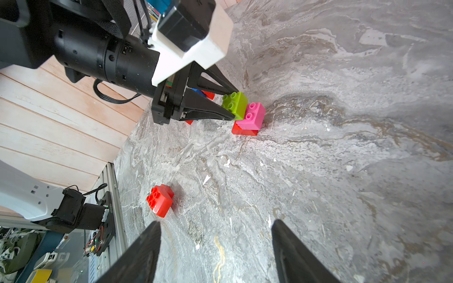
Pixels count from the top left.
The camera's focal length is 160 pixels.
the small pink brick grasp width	2.9 cm
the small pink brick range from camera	22.0 cm
